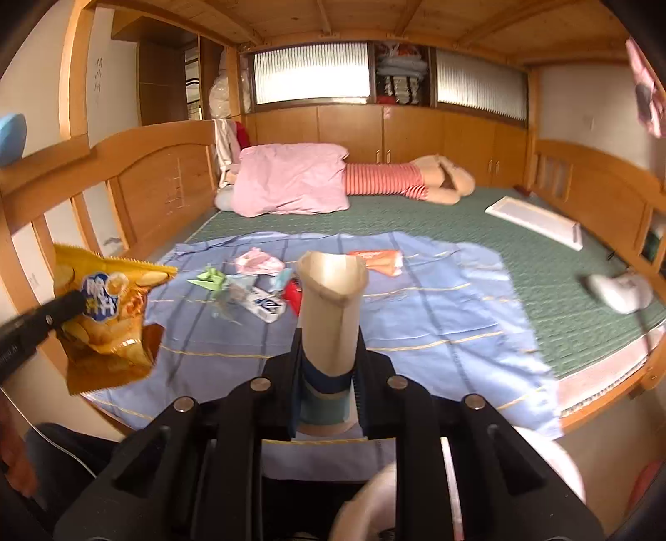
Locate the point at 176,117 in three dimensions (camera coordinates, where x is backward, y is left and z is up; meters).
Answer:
(-2.051, 1.679, 1.676)

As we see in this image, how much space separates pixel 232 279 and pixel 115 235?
0.43 m

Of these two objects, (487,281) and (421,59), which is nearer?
(487,281)

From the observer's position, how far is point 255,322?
1.584ft

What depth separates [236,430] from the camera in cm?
5.5

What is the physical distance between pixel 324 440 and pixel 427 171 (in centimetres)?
118.5

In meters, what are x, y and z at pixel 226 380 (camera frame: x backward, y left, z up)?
(-0.365, 0.168, -0.178)

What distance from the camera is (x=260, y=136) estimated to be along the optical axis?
1.38m

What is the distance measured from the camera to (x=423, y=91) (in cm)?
127.2

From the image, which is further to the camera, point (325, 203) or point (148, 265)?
point (325, 203)

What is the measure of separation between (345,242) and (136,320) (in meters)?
0.65

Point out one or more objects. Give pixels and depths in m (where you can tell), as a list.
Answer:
- green mattress (541, 266): 0.592 m
- orange packet (377, 259): 0.592 m
- white pack (267, 306): 0.497 m
- green paper scrap (210, 278): 0.563 m
- white lamp (620, 291)
- squashed paper cup (331, 308): 0.082 m

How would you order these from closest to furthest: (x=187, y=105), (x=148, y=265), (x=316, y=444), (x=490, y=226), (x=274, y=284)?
(x=148, y=265), (x=316, y=444), (x=274, y=284), (x=490, y=226), (x=187, y=105)

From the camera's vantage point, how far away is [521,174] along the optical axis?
1.32 meters

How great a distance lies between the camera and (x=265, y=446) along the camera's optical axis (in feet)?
0.92

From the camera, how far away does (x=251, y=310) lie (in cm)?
50.9

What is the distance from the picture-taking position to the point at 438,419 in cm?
6.3

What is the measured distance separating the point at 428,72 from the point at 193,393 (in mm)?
1885
